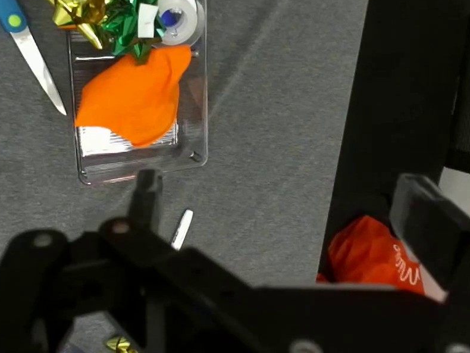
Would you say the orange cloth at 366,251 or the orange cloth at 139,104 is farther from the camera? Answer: the orange cloth at 366,251
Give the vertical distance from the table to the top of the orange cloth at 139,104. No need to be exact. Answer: 3 in
